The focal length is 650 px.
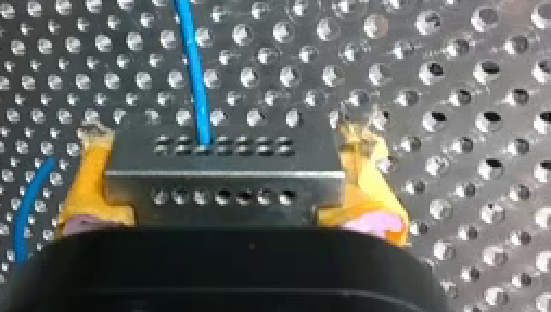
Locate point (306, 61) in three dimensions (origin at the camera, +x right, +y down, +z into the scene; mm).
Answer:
(14, -41, 280)

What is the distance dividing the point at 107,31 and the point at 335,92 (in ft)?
0.40

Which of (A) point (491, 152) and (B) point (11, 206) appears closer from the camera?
(A) point (491, 152)

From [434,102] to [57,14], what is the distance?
0.19 m

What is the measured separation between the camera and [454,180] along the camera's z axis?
27.6 centimetres

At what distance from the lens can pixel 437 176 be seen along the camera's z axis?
27.8 cm

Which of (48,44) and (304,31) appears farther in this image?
(48,44)

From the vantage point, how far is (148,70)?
1.040ft

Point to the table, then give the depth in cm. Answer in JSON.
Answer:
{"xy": [467, 18], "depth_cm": 24.6}

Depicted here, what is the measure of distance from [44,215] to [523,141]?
27.9 cm

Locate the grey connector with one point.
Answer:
[224,161]

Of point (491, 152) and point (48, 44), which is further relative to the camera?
point (48, 44)

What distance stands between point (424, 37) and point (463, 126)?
3.9cm

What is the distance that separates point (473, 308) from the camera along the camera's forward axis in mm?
301

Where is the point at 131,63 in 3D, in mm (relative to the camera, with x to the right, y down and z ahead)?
(-72, -46, 320)

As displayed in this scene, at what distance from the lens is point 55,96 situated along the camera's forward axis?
352 mm

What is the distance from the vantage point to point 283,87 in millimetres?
290

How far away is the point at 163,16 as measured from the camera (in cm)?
30.0

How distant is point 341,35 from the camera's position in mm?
269
